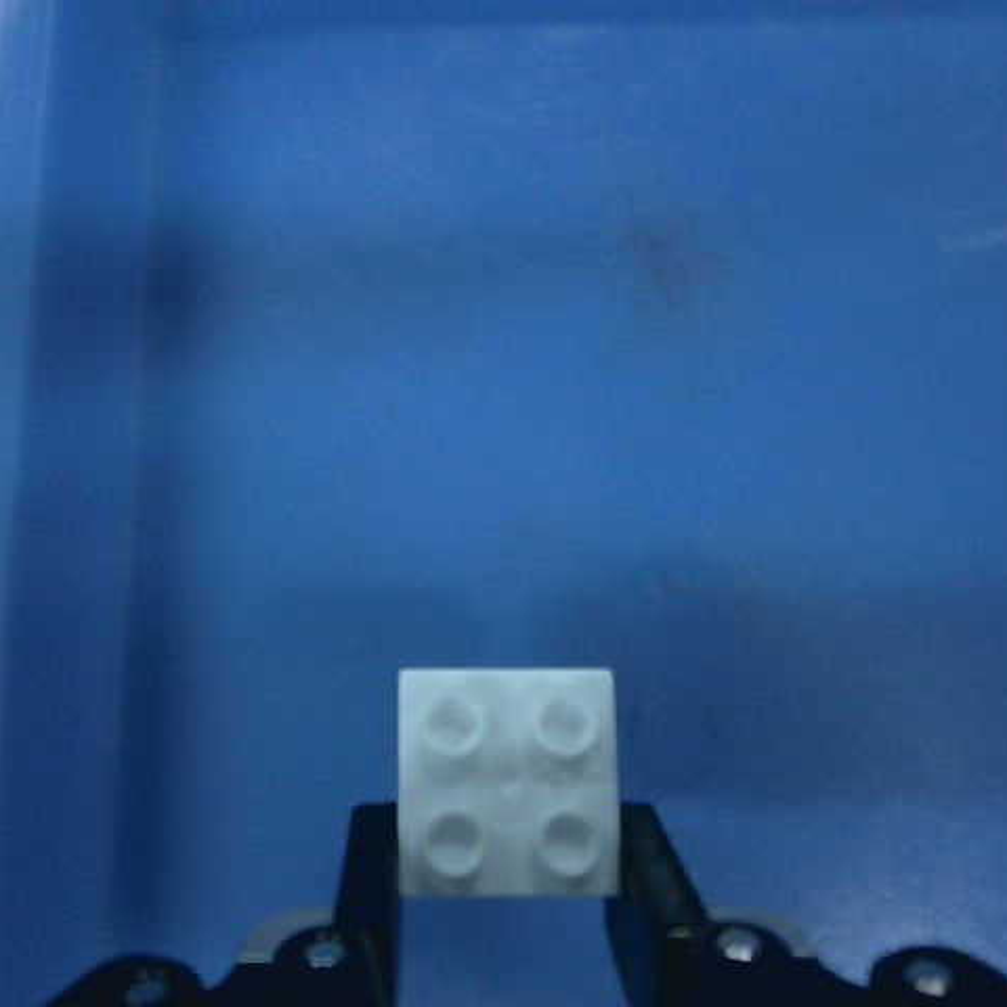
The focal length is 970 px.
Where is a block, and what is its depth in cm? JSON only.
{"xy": [508, 766], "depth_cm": 14.6}
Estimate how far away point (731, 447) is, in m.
0.194
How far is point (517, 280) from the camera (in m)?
0.201
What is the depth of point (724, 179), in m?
0.205
